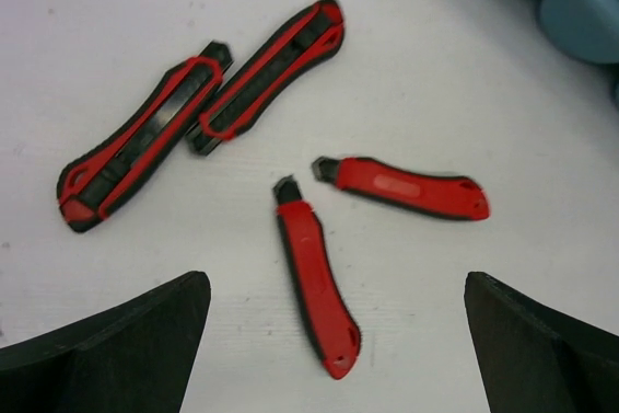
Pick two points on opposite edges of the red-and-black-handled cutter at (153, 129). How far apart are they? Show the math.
Physical size ≈ 15.2 cm
Endpoints: (62, 215), (231, 57)
Size in pixels = √((231 - 62)² + (215 - 57)²) = 231 px
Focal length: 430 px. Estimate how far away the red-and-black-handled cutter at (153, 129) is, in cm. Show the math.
Distance from the camera = focal length × physical size / size in pixels = 430 × 15.2 / 231 = 28.3 cm
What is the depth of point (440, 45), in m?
0.379
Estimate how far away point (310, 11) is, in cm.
31.8
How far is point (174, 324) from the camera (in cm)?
12.2
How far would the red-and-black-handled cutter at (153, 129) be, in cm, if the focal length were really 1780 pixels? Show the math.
Distance from the camera = focal length × physical size / size in pixels = 1780 × 15.2 / 231 = 117.1 cm
